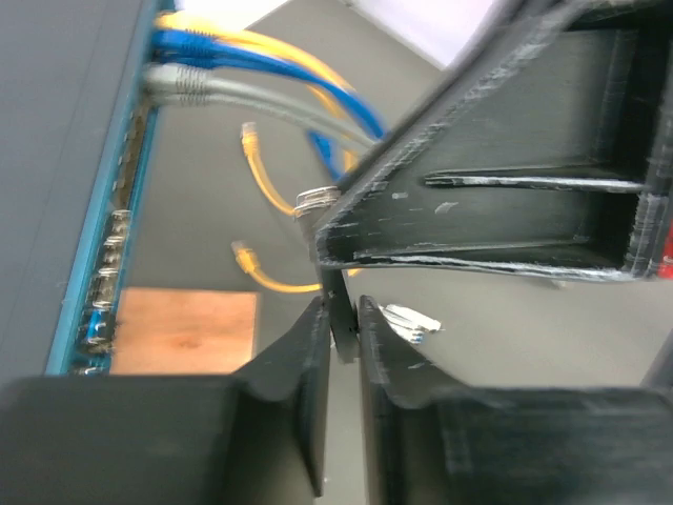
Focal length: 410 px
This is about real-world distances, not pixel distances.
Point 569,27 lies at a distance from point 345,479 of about 416 millimetres.
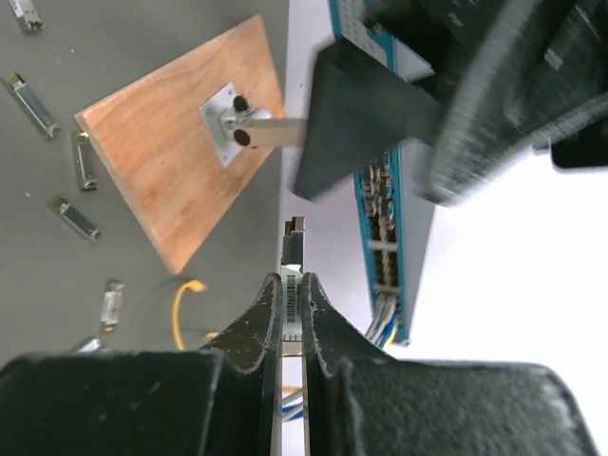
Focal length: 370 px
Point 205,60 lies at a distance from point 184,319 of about 368 millimetres.
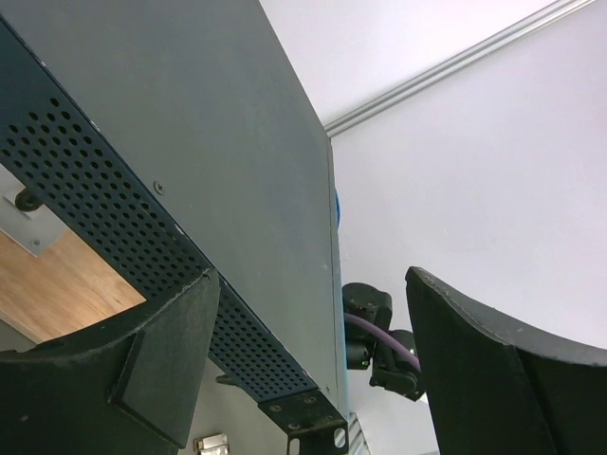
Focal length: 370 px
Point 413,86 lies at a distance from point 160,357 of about 987 millimetres.
